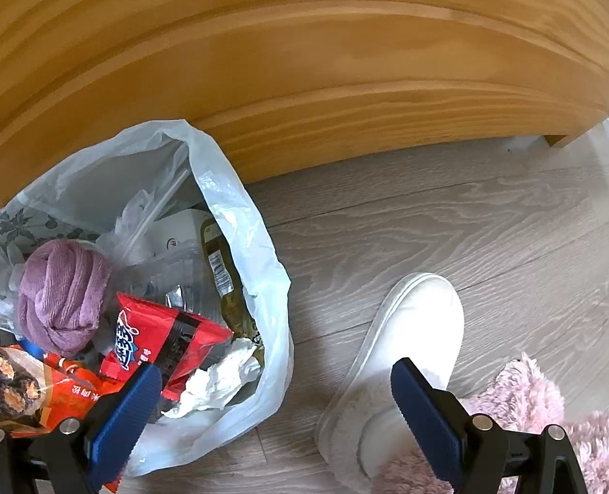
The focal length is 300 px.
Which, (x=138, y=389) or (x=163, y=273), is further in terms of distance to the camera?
(x=163, y=273)

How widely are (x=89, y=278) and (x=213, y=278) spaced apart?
0.088 m

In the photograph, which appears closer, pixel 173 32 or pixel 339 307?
pixel 173 32

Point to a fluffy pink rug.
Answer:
[608, 461]

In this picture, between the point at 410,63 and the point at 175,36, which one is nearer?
the point at 175,36

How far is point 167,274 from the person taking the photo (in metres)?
0.200

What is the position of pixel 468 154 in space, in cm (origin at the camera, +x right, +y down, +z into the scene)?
(25.9, -15.1, 40.5)

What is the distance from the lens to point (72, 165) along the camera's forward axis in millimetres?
148

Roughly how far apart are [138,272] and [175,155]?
0.311ft

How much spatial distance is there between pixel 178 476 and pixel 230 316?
0.280 m

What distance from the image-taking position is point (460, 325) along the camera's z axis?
0.305m

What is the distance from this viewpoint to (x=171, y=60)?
12.1cm

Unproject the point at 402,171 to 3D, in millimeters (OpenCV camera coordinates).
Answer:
(134, -105, 387)

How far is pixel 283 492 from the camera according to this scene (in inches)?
11.27

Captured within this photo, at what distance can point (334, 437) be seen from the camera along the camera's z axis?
239 mm

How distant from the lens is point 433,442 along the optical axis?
69mm

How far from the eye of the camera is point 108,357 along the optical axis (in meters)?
0.173

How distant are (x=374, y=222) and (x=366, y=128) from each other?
0.138 metres
